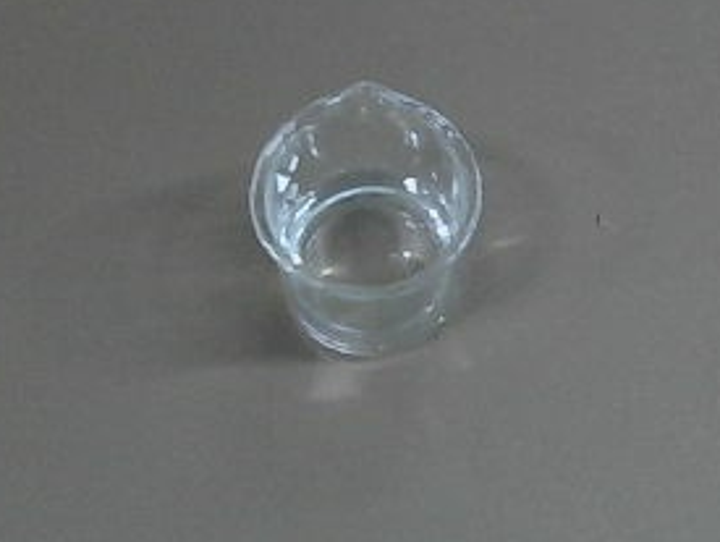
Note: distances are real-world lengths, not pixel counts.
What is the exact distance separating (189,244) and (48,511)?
2.94 inches

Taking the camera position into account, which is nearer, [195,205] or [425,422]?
[425,422]

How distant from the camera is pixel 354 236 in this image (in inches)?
12.75

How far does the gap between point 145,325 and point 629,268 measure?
0.420 feet

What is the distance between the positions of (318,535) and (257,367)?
4.5 centimetres

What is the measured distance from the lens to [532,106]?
1.120ft

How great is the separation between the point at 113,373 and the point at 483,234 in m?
0.101

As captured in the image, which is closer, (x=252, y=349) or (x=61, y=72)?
(x=252, y=349)

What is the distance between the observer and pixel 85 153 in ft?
1.110

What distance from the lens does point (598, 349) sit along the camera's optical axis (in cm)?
31.7

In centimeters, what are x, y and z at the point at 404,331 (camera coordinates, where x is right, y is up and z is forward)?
(1.1, -1.5, 30.8)

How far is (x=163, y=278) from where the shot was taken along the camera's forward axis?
326mm

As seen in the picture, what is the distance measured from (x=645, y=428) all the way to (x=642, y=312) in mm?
32

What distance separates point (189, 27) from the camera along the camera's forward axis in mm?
350

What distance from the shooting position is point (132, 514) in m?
0.307

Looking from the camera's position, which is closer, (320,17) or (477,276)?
(477,276)

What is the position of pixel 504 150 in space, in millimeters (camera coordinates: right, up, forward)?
(40, 34, 337)

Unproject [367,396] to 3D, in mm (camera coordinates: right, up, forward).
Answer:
(2, -32, 315)

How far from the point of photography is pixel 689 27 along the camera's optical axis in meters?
0.349

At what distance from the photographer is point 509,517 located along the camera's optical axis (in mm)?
304

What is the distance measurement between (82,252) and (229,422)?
0.060 meters
